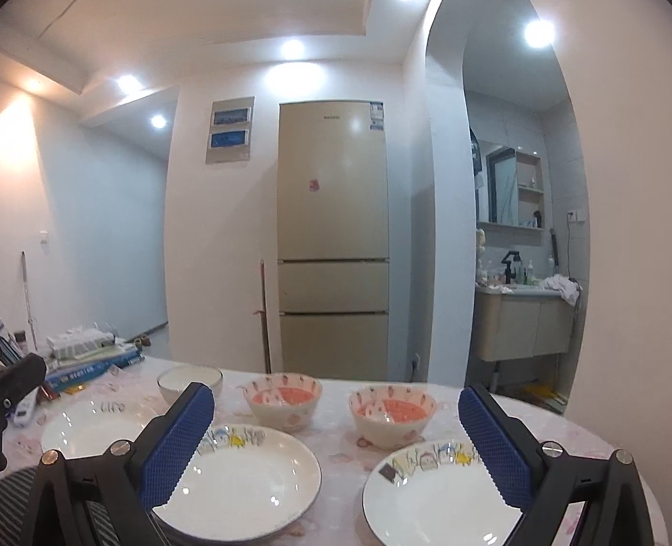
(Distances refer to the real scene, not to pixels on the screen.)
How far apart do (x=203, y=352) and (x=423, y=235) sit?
161.7 cm

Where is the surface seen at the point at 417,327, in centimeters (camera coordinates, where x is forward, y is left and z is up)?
(168.4, -48.2, -31.5)

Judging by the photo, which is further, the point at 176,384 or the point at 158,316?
the point at 158,316

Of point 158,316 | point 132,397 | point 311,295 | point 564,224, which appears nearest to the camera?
point 132,397

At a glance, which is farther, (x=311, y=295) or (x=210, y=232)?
(x=210, y=232)

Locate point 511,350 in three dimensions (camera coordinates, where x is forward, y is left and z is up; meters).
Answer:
(1.467, -1.028, -0.433)

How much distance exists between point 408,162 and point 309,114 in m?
0.792

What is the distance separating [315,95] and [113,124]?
2129 millimetres

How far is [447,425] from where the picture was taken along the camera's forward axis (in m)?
0.398

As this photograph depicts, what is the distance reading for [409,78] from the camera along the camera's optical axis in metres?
1.632

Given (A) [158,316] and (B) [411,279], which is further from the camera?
(A) [158,316]

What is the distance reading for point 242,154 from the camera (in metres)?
1.802

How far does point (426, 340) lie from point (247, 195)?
139.8 cm

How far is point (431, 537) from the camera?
0.604ft

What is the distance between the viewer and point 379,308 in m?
1.370

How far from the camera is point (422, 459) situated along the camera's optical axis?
29.6 cm

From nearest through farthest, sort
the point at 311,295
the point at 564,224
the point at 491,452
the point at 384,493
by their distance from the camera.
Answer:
1. the point at 491,452
2. the point at 384,493
3. the point at 311,295
4. the point at 564,224

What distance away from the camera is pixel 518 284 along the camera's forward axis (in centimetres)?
177.4

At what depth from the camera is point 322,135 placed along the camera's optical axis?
1320 mm

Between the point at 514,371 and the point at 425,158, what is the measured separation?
1.674 meters

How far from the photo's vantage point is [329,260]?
4.441ft

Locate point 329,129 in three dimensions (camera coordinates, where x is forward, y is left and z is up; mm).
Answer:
(1319, 32, 697)

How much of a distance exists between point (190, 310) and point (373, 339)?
126.6 centimetres
